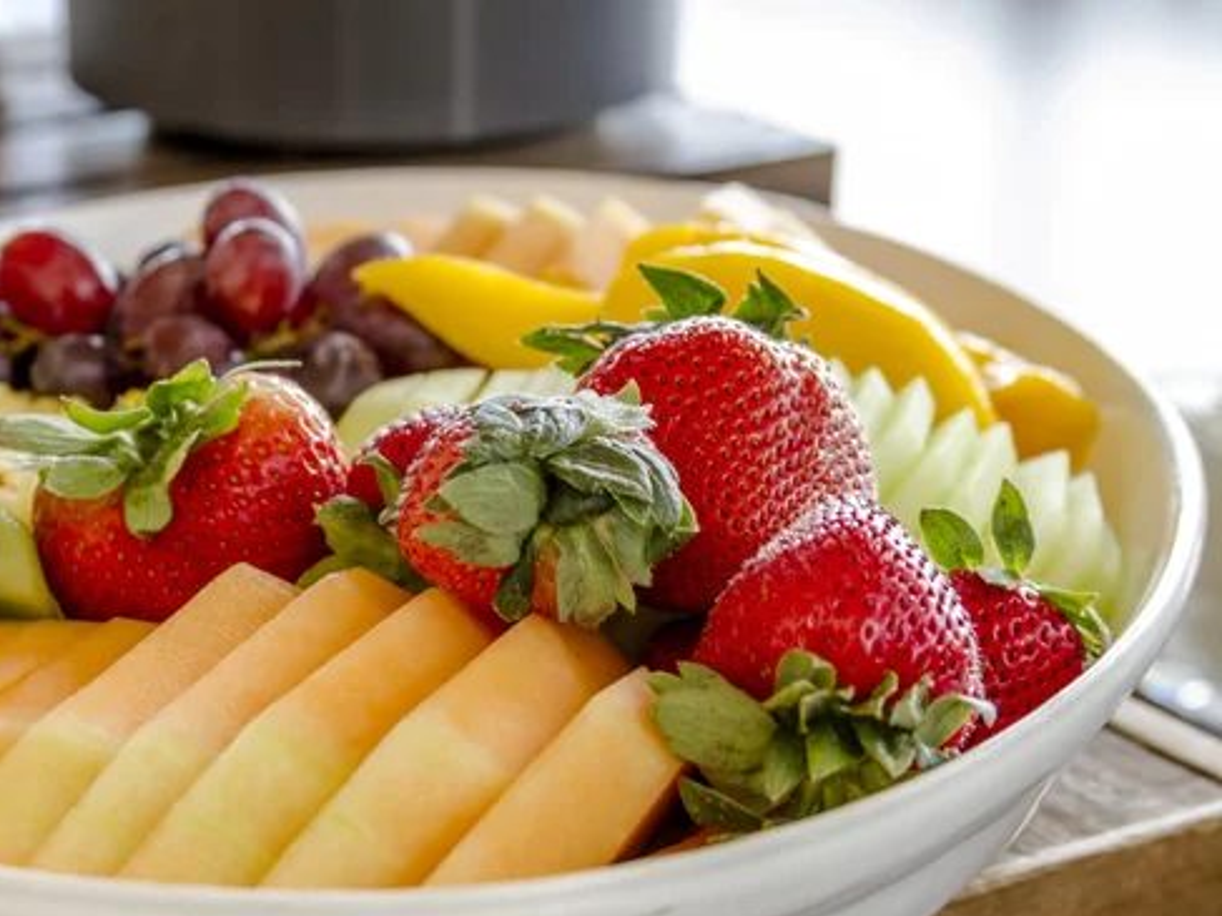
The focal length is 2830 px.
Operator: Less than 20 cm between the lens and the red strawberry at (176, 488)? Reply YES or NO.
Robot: NO
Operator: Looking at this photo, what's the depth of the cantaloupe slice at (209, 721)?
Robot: 38.6 cm
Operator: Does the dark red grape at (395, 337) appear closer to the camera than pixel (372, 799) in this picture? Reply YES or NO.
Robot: NO
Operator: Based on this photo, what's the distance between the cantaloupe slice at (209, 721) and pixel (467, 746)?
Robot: 3.7 cm
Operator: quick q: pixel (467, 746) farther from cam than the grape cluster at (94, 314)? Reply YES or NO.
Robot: NO
